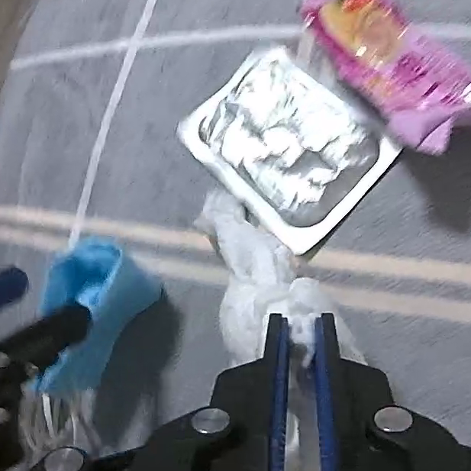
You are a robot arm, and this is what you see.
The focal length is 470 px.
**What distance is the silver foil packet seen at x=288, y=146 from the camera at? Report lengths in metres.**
Estimated at 0.210m.

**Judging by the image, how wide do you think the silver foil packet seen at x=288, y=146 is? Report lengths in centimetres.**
Close to 6.6cm.

